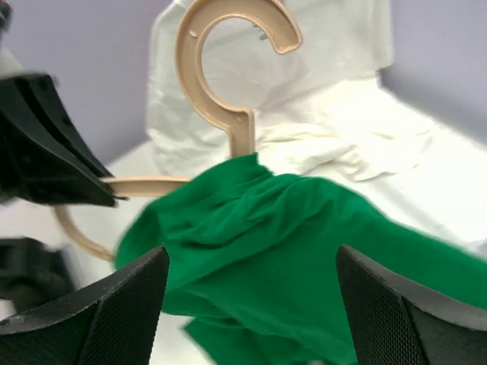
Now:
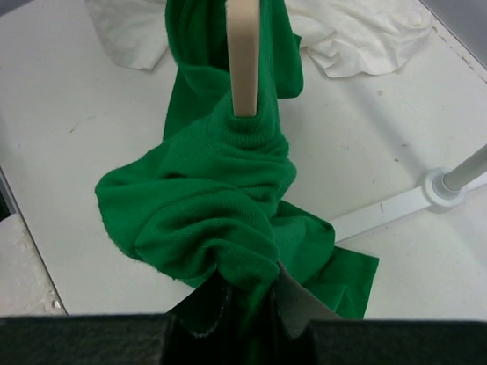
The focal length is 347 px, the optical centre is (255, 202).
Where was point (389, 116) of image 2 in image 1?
[417, 204]
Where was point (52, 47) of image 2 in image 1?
hidden
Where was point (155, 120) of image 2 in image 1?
hidden
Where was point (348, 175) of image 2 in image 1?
hidden
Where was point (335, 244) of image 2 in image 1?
hidden
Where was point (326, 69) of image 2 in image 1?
[353, 174]
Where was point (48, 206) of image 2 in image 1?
hidden
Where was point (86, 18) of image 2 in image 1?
[155, 167]
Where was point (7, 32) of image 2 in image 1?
hidden
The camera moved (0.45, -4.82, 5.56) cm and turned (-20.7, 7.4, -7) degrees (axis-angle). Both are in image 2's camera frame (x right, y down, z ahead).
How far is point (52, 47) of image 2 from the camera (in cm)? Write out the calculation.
Same point in image 1: hidden, so can't triangulate
Depth ~ 55.8 cm
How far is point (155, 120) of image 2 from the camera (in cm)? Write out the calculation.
Same point in image 1: hidden, so can't triangulate
Depth ~ 51.8 cm
